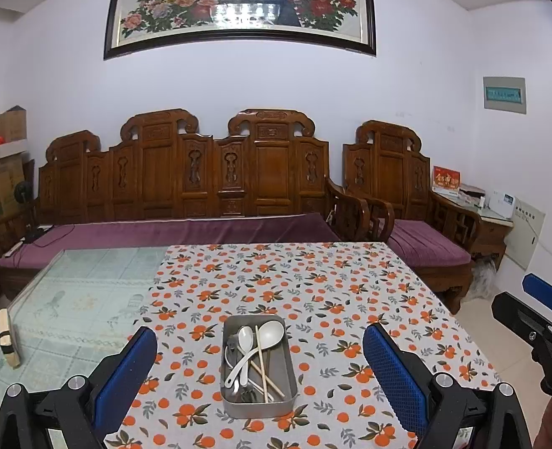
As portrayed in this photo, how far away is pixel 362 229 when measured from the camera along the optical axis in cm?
105.4

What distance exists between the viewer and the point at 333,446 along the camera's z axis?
281 millimetres

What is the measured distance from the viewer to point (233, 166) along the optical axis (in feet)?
4.975

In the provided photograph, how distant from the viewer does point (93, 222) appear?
1.434 m

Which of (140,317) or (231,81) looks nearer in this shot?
(140,317)

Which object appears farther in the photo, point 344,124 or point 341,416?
point 344,124

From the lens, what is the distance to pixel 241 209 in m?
1.542

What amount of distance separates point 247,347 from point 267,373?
7.1 centimetres

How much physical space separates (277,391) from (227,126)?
1476 millimetres

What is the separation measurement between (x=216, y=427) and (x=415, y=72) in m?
2.191

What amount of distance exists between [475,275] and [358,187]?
43.07 inches

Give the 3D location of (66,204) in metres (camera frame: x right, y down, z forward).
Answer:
(-1.478, -0.193, 1.385)

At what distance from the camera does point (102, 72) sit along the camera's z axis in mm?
1238

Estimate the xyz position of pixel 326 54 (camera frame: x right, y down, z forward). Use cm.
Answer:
(34.4, -112.5, 139.8)

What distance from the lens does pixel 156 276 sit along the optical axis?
2.318 feet

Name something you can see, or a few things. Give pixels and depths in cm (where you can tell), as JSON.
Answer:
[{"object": "small pale block", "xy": [8, 339]}, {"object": "tabletop", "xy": [345, 288], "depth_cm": 69.7}, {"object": "carved wooden sofa", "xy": [186, 180], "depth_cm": 149.0}]

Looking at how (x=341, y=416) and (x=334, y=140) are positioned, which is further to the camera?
(x=334, y=140)

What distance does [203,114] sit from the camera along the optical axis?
1459mm
